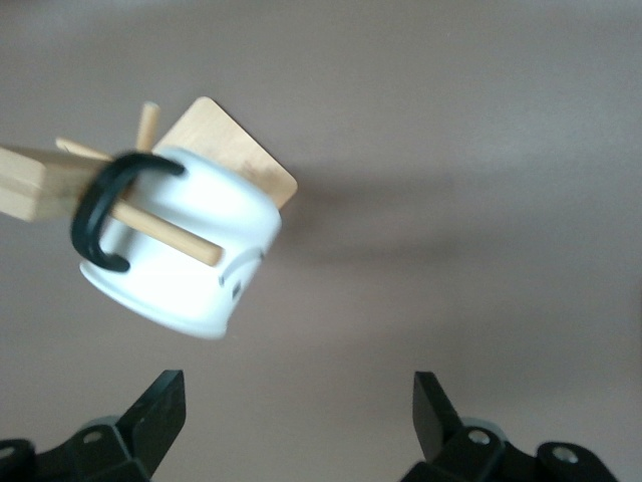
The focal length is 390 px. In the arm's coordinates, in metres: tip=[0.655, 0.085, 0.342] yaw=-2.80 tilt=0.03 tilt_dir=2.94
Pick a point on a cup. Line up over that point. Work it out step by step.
Cup: pixel (191, 281)
Going straight down, the gripper lands at: (309, 265)
Gap right in the image ≈ -0.058 m
Gap up in the image ≈ 0.039 m, after correcting for the viewing angle (in raw pixels, the point is below the landing spot)
Image right, in the arm's axes = (cos(yaw), sin(yaw)) = (cos(-2.80), sin(-2.80)) = (-0.942, -0.335)
Image up, in the arm's axes = (-sin(yaw), cos(yaw)) = (0.335, -0.942)
Move = gap right × image right + gap up × image up = -0.058 × (-0.942, -0.335) + 0.039 × (0.335, -0.942) = (0.068, -0.017) m
Target = tip + move = (0.655, 0.085) + (0.068, -0.017) = (0.723, 0.068) m
Length of the move = √(0.068² + (-0.017)²) = 0.070 m
Lined up to begin with (within 0.02 m)? 0.070 ≥ 0.02, so no
